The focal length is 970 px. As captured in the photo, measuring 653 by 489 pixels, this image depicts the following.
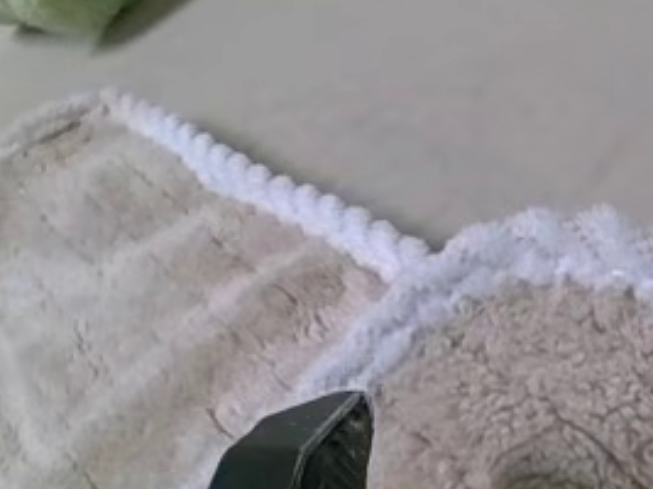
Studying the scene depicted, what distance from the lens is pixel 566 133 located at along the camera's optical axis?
0.567 feet

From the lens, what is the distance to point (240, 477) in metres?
0.08

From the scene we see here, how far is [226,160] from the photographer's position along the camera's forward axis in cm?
22.8

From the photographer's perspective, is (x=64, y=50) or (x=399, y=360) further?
(x=64, y=50)

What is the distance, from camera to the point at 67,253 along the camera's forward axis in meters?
0.24

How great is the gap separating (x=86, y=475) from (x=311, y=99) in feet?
0.39

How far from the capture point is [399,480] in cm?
11.7

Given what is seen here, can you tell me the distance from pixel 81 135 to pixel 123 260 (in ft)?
0.24

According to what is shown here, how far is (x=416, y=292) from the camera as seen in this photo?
0.14m

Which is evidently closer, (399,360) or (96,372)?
(399,360)

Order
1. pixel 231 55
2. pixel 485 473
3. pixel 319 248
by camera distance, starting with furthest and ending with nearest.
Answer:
pixel 231 55 → pixel 319 248 → pixel 485 473

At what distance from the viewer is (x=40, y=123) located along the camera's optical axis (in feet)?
0.97

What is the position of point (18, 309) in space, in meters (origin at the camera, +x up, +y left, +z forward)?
(-0.015, 0.069, 0.233)

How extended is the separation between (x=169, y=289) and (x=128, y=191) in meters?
0.06

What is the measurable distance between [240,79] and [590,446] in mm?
201

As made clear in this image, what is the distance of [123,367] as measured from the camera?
18.4 cm

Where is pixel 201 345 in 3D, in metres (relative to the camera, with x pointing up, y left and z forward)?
(-0.018, 0.021, 0.173)

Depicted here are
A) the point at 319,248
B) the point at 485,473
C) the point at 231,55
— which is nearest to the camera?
the point at 485,473

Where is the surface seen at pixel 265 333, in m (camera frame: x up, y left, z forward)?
(-0.015, 0.010, 0.166)

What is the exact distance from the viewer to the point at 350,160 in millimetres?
213

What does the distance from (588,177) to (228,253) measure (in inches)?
2.96
